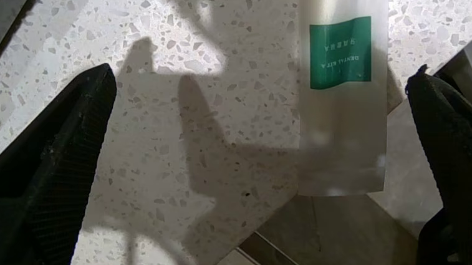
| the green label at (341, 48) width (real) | 27mm |
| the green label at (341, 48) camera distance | 169mm |
